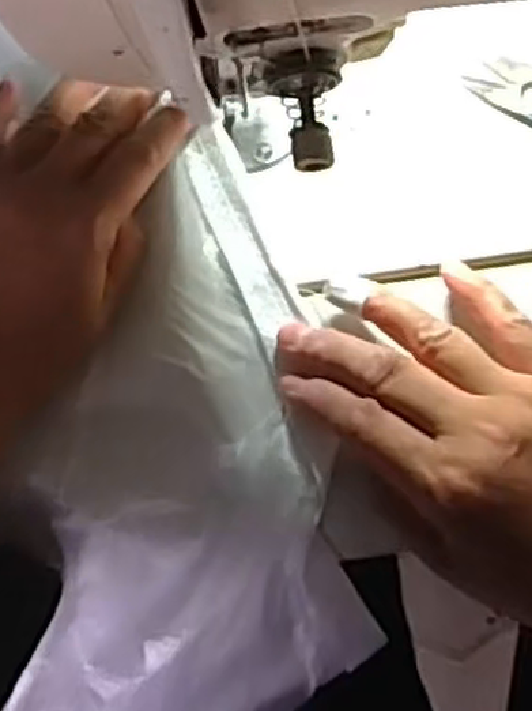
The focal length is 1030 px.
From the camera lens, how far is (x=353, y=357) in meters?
0.388

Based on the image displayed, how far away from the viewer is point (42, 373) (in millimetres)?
398

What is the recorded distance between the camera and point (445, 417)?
36.8cm

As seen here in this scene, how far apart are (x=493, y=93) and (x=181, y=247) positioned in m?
0.145

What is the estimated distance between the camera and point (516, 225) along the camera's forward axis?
0.416 metres

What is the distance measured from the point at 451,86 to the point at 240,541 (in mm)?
205

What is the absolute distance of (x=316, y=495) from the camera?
1.302 ft

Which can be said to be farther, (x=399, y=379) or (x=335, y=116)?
(x=335, y=116)

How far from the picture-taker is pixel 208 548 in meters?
0.413

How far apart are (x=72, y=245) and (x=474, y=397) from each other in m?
0.161

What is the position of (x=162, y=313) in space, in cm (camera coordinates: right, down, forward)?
(-4.1, -1.7, 41.3)

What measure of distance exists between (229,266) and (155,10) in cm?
21.9

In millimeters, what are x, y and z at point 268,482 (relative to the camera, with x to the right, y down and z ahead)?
(1, 48, 402)

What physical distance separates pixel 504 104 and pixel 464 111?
0.017 m

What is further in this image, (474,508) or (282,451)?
(282,451)

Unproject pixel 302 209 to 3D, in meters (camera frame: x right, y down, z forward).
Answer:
(0.015, -0.061, 0.427)

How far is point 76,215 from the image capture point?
395 mm

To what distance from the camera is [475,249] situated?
0.418m

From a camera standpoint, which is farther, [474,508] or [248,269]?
[248,269]

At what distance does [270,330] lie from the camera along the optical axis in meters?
0.420

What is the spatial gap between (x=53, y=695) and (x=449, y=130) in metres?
0.283
